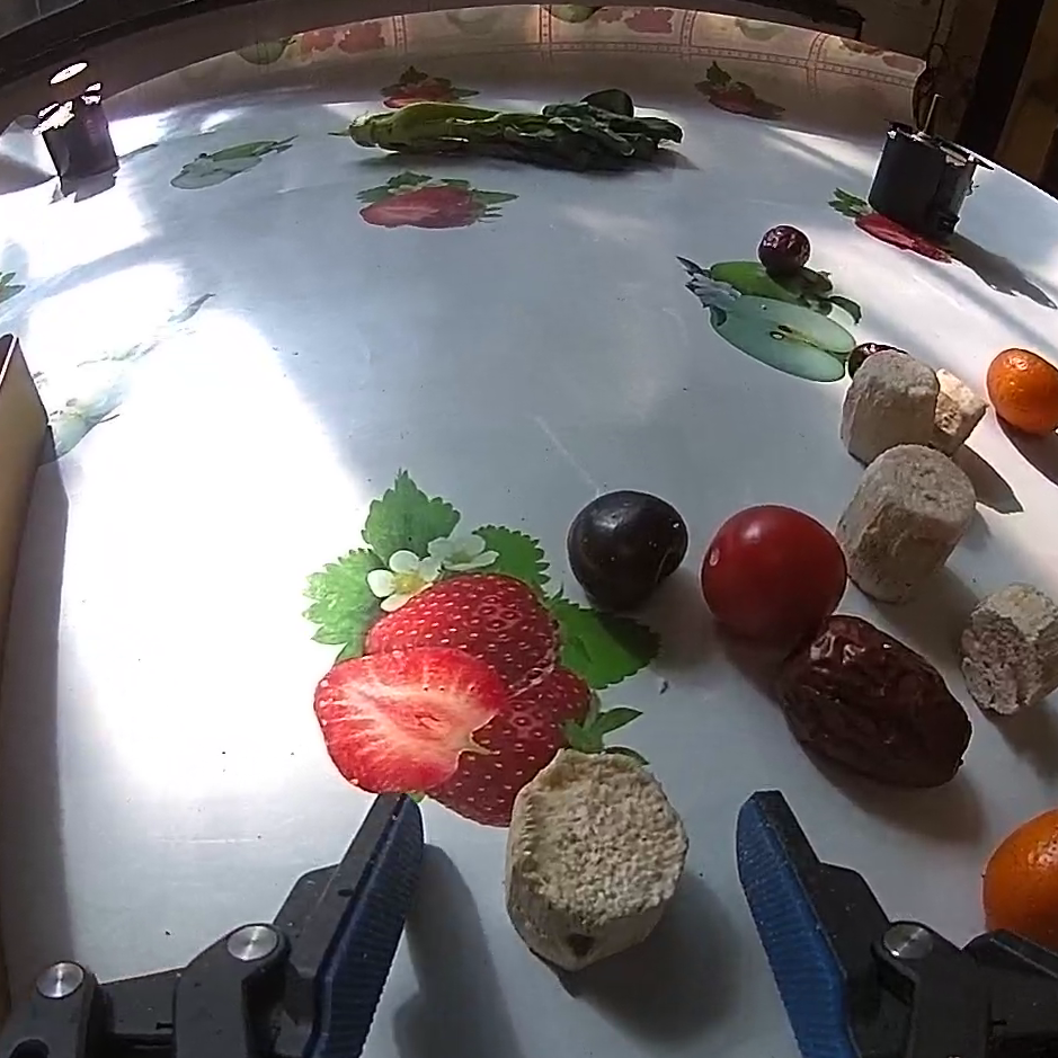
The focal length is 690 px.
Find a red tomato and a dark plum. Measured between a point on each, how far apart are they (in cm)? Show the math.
Red tomato: pixel (773, 572), depth: about 13.9 cm
Dark plum: pixel (627, 548), depth: about 14.6 cm
Gap in the image plane: about 3.0 cm
Depth gap = 14.6 - 13.9 = 0.7 cm
Straight-line distance = sqrt(gap in the image plane^2 + depth gap^2) = sqrt(3.0^2 + 0.7^2) = 3.1 cm
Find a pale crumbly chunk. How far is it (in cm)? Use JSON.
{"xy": [596, 854], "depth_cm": 10.4}
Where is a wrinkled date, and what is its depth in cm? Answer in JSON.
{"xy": [874, 702], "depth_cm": 12.5}
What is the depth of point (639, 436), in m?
0.192
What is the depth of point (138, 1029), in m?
0.060
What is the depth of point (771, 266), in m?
0.260
